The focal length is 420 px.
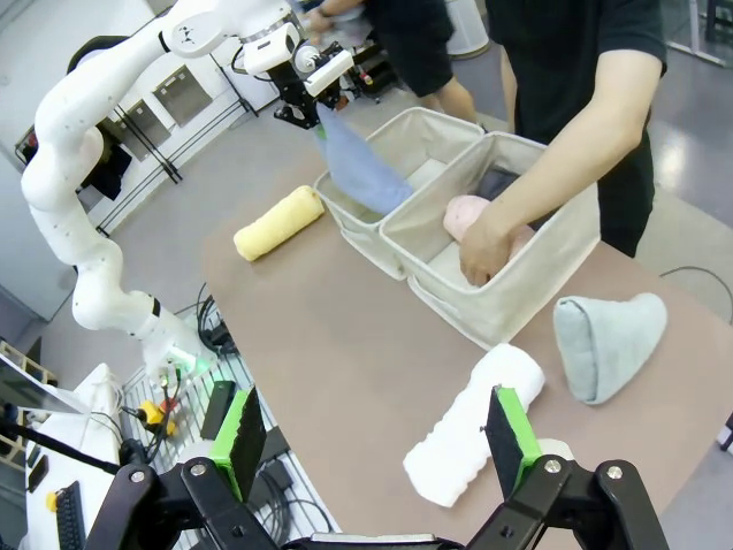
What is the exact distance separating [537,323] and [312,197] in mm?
563

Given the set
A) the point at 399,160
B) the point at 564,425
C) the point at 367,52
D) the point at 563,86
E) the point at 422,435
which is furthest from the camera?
the point at 367,52

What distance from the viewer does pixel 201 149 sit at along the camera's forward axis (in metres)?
4.015

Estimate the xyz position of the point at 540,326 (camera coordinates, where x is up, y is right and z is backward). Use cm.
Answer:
(-7.4, 25.6, -57.8)

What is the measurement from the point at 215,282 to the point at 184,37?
24.41 inches

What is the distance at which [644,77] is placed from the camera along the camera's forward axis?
408 mm

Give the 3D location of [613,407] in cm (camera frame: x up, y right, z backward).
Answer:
(-17.2, 32.4, -46.1)

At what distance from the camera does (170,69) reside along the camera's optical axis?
11.160 ft

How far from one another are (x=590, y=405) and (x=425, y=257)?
36.9cm

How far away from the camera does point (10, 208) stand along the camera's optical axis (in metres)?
2.952

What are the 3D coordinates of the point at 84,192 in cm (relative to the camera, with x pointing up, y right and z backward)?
(83.4, -279.5, -343.8)

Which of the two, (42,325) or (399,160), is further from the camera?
(42,325)

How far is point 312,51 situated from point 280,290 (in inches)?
19.75

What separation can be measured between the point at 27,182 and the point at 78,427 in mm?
817

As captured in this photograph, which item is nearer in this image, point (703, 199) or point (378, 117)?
point (703, 199)

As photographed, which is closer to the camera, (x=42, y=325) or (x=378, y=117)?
(x=378, y=117)

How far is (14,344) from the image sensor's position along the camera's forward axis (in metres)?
3.518

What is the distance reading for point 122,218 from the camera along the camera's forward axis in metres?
3.805

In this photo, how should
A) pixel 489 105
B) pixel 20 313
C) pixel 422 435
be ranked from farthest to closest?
pixel 20 313 → pixel 489 105 → pixel 422 435

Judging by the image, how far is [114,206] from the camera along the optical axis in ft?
12.096

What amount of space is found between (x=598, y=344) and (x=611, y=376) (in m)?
0.081

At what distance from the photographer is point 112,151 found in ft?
11.024

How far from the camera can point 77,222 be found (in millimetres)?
716
